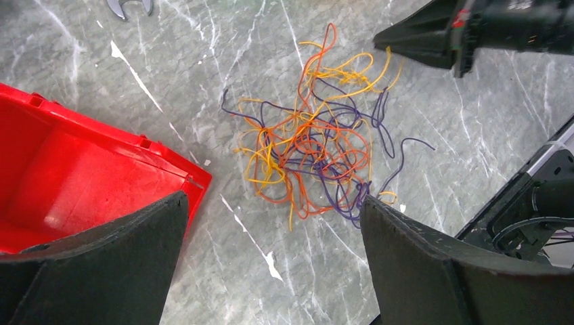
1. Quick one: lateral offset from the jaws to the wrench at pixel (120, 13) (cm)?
Roughly 18.7 centimetres left for the wrench at pixel (120, 13).
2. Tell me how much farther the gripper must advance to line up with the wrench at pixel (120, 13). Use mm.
Looks like 262 millimetres.
